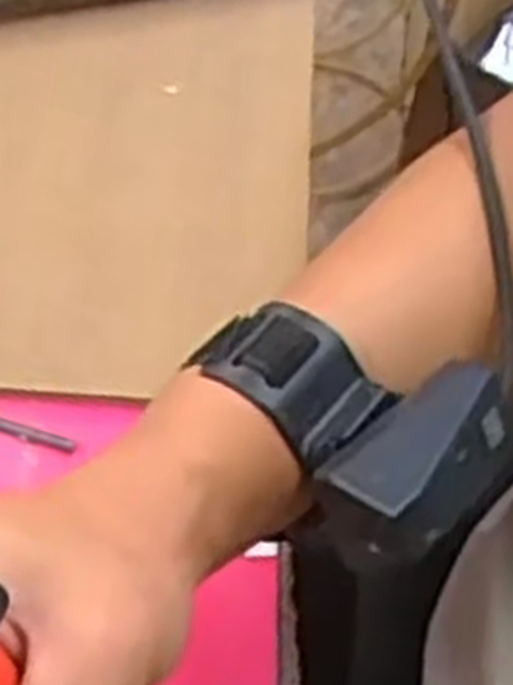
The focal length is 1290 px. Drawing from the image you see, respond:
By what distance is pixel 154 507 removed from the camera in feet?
1.207

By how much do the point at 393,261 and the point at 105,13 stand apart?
0.752 ft

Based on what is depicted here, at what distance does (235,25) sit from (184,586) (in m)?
0.312

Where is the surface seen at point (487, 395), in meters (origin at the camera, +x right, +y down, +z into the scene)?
(0.069, 0.015, 0.399)

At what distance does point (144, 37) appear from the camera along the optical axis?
58.4 cm

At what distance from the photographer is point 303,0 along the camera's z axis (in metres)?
0.594

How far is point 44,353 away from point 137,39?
0.525 ft

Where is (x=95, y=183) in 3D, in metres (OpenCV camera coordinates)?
(-0.071, -0.070, 0.564)

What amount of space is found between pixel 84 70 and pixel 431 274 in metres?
0.228

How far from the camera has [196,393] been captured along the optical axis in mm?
397

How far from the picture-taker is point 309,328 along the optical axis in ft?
1.323

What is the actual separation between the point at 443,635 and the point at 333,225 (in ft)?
2.569

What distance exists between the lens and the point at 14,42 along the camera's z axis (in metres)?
0.582

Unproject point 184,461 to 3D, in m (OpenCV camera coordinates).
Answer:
(-0.021, 0.034, 0.380)

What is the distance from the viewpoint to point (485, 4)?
114.9 cm

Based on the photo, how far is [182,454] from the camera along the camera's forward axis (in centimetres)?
38.2

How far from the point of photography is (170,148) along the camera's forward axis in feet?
1.885

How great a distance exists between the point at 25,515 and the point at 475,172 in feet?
0.656
